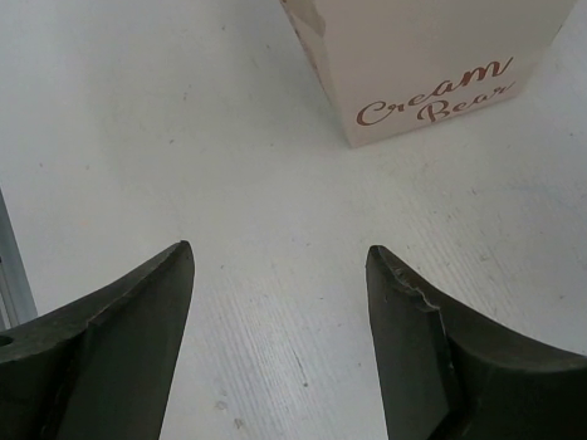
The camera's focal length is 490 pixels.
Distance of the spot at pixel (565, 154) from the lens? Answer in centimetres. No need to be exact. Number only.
29

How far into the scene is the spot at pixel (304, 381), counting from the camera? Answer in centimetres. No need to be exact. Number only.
30

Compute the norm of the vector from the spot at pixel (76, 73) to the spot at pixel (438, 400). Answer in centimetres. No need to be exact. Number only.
37

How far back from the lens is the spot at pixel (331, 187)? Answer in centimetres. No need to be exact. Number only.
31

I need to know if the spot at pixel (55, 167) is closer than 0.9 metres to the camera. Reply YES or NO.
YES.

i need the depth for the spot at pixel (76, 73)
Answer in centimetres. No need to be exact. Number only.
36

